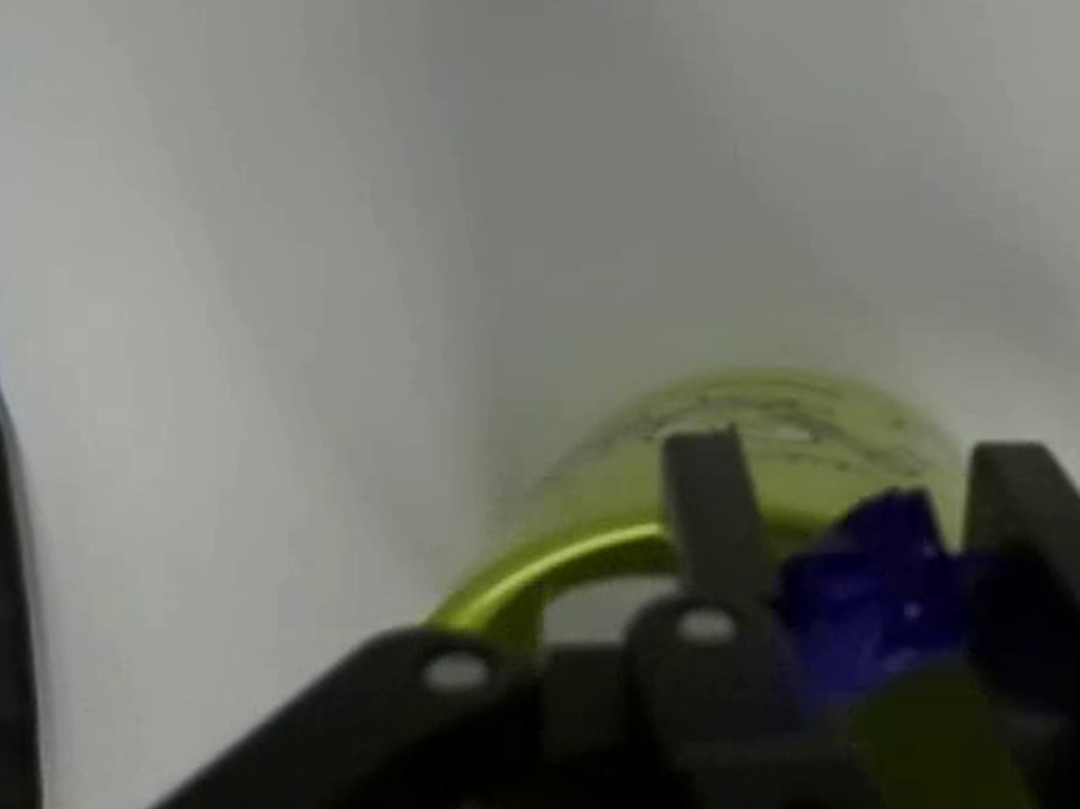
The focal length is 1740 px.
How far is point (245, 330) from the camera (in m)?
0.297
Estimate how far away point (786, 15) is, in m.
0.273
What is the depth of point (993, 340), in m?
0.275
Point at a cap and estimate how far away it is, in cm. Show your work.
Location: (874, 591)
Edges: (851, 513), (920, 664)
Apparent span = √((920 - 851)² + (664 - 513)²) = 166 px
Physical span ≈ 1.7 cm
Distance from the camera = focal length · physical span / apparent span = 1740 · 1.7 / 166 = 17.8 cm
